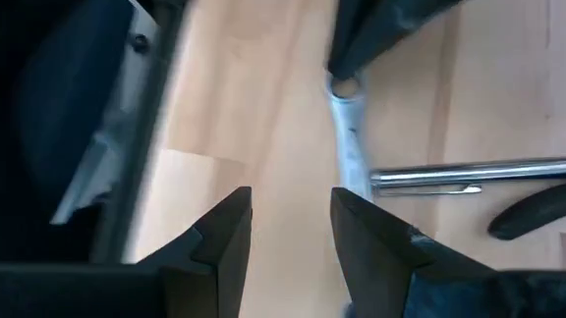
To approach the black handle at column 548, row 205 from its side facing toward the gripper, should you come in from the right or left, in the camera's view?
Left.
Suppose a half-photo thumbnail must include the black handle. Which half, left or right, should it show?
Right.
